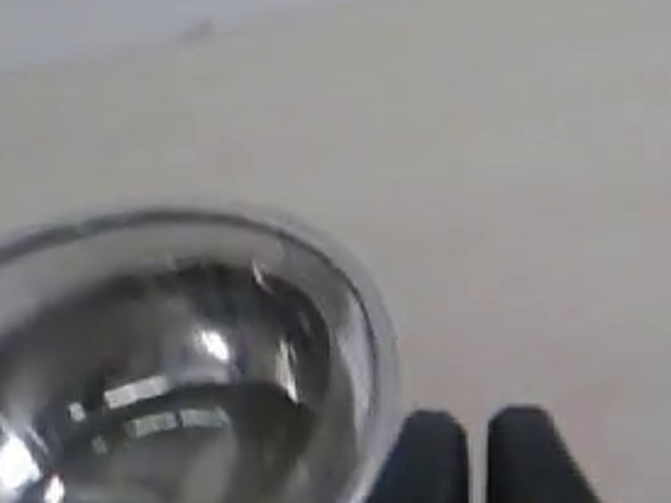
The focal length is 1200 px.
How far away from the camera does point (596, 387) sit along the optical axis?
1.357 ft

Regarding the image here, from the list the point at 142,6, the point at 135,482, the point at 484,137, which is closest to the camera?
the point at 135,482

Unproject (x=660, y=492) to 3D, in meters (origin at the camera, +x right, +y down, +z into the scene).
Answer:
(0.101, 0.075, 0.371)

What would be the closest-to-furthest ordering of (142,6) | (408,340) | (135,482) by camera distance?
(135,482) → (408,340) → (142,6)

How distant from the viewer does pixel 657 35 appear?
0.589 meters

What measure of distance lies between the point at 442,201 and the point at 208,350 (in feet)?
0.540

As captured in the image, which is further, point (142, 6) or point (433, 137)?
point (142, 6)

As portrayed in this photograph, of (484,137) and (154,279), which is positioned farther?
(484,137)

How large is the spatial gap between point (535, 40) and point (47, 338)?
319mm

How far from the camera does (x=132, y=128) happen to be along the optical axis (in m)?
0.669

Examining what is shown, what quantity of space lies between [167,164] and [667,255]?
277 millimetres

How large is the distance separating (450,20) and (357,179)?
0.494 ft

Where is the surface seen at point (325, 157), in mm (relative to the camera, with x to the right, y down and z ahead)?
(-5, -46, 588)

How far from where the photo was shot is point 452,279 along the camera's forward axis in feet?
1.590

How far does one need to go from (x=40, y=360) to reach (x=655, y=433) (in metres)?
0.202

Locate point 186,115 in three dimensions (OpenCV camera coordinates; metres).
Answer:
(-0.080, -0.074, 0.665)

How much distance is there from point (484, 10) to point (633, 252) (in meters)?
0.247

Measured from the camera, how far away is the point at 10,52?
0.763m

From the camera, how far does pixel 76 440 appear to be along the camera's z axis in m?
0.405

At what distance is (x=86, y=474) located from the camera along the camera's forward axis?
396 mm

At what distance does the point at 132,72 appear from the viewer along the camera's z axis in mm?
731

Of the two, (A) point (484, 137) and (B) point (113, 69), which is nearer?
(A) point (484, 137)

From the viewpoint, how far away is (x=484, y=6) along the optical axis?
67.1 cm
